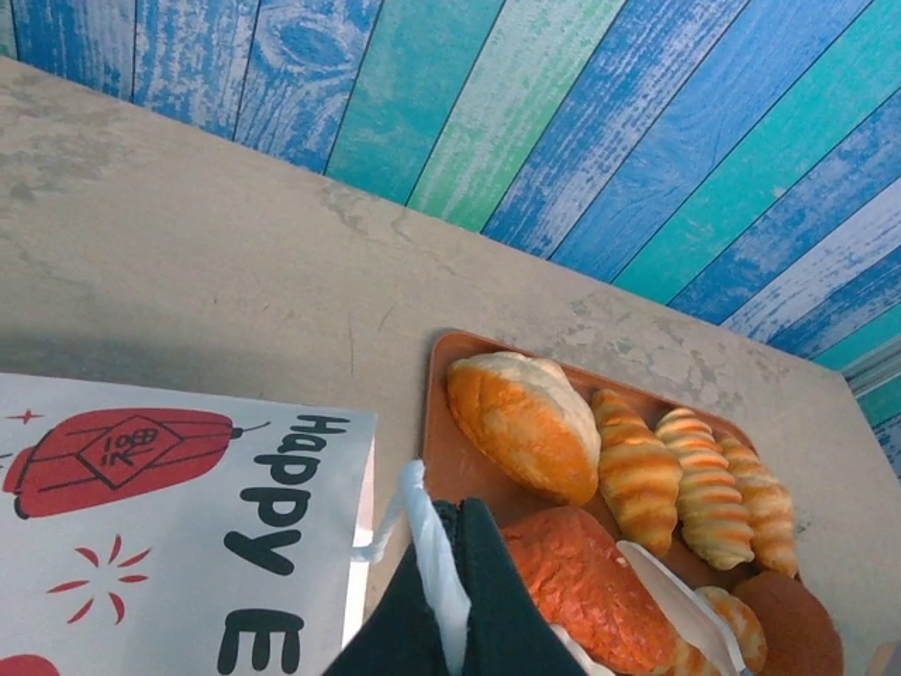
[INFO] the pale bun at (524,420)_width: 9 cm
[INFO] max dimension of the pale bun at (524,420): 14 cm
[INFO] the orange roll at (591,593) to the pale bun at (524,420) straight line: 13 cm
